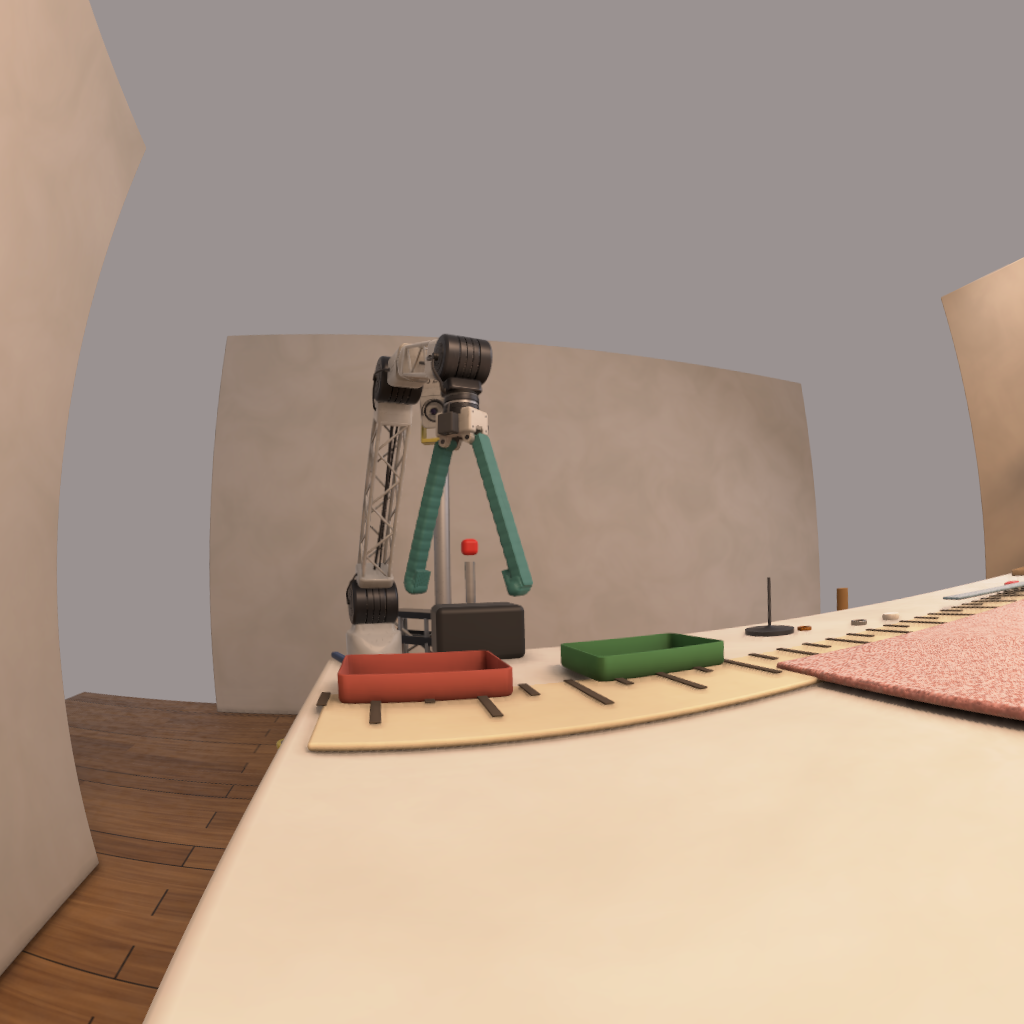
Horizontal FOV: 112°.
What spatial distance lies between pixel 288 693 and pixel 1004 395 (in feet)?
13.773

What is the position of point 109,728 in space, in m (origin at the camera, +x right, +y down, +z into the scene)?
(-2.088, 1.123, 1.979)

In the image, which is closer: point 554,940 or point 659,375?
point 554,940

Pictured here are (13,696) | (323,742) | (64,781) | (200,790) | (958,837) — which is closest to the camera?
(958,837)

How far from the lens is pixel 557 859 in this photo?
198 mm

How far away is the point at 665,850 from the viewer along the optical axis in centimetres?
19.7

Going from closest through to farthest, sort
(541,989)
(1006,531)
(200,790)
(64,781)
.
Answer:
(541,989) → (64,781) → (200,790) → (1006,531)

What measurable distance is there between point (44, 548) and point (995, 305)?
3.878 metres

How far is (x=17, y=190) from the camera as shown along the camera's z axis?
1.983ft

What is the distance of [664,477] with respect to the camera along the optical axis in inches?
135.36

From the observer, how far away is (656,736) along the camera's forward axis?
0.363 m

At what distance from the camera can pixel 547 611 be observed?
3135 mm

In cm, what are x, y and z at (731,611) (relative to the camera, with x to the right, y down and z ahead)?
(157.1, 71.2, 346.8)

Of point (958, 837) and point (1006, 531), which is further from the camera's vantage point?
point (1006, 531)

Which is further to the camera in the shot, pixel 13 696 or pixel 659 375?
pixel 659 375

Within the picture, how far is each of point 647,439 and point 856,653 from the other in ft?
10.033

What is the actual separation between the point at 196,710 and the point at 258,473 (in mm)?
1478

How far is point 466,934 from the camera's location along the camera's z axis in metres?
0.144

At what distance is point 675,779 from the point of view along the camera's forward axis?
27.8 centimetres

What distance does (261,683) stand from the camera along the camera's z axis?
8.751 ft

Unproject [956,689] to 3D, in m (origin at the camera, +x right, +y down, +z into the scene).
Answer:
(0.357, 0.143, 0.295)

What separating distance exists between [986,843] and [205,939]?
314 millimetres

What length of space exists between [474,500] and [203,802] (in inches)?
85.86
